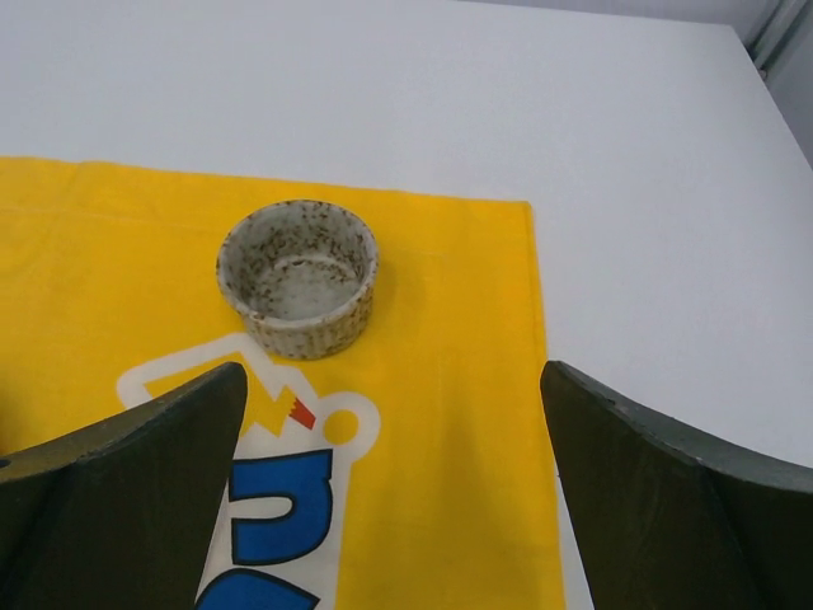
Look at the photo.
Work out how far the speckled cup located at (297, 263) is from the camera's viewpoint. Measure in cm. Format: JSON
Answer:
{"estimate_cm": 26.2}
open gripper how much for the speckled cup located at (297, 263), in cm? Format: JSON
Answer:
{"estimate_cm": 6.9}
